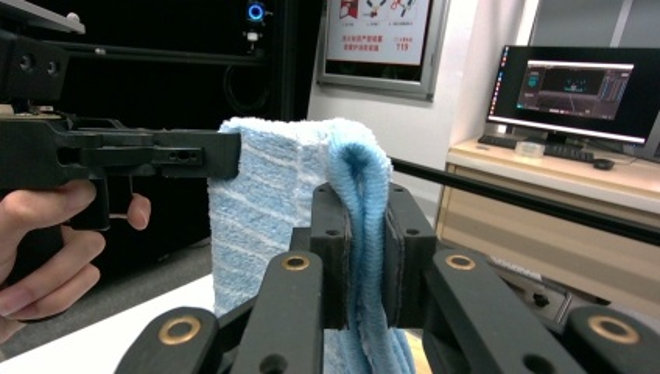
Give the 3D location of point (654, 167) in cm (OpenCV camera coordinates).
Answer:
(126.6, -7.4, 130.9)

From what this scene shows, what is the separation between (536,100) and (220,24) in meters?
1.407

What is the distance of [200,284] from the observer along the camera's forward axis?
25.25 inches

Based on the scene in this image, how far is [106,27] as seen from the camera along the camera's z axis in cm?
105.1

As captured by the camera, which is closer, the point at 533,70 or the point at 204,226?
the point at 533,70

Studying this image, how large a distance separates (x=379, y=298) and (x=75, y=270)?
18.2 centimetres

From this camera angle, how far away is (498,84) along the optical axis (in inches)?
63.27

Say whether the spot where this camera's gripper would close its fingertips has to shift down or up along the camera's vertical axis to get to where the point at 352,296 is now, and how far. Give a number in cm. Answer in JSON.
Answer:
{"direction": "down", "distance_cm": 2.4}

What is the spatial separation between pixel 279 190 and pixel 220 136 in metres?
0.042

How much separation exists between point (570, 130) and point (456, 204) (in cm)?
59.3

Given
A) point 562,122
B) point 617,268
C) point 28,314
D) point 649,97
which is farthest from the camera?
point 562,122

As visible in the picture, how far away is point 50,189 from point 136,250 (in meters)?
1.581

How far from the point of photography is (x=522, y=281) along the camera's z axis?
166.8cm

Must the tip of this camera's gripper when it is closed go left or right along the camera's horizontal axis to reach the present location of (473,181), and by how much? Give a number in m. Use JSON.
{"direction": "right", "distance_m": 0.447}

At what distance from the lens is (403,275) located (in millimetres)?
77

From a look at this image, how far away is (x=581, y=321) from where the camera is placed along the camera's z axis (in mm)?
53

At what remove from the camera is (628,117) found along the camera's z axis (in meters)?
1.331

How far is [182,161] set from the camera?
17.1 cm

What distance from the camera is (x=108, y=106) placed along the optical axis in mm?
1156

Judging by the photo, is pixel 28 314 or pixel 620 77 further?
pixel 620 77

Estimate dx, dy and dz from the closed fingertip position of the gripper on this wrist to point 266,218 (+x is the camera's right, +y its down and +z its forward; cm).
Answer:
(-4.2, 1.1, 6.9)

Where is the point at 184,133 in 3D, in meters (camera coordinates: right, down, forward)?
(-0.074, -0.027, 0.171)

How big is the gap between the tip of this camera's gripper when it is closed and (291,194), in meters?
0.068

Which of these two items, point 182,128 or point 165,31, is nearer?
point 165,31

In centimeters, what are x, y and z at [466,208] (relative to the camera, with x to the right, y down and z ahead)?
(58.9, 9.2, 145.4)

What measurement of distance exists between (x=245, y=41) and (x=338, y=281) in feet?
5.066

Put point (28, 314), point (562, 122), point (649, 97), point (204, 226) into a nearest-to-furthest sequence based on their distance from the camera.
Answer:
point (28, 314) < point (649, 97) < point (562, 122) < point (204, 226)
